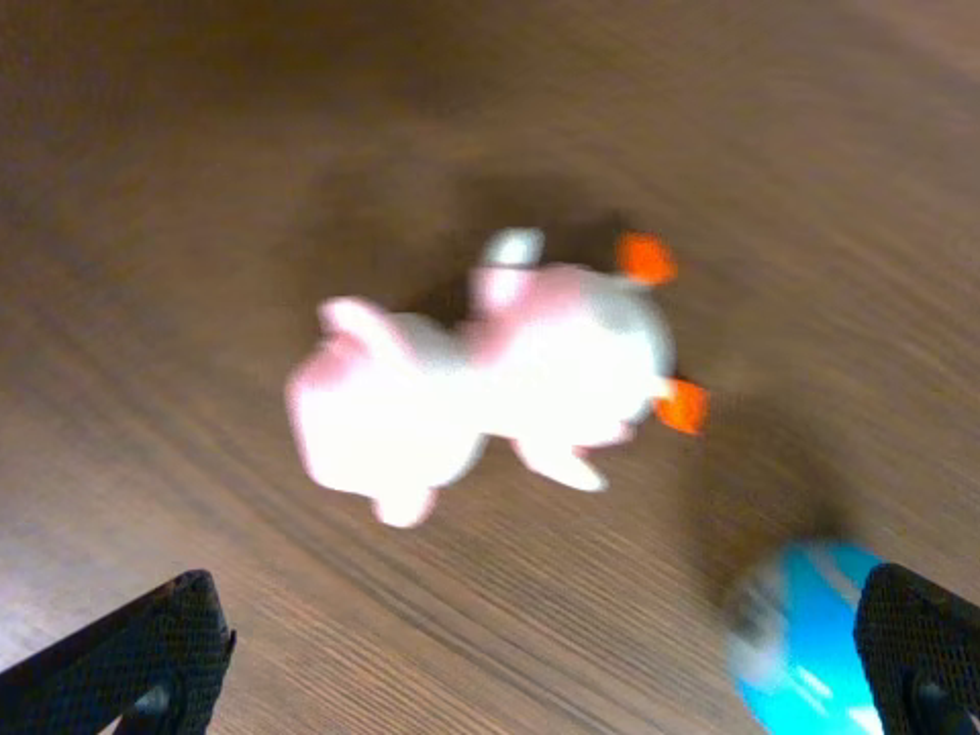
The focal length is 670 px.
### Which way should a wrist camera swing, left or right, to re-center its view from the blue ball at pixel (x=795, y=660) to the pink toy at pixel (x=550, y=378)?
left

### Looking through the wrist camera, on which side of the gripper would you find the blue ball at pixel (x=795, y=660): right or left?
right

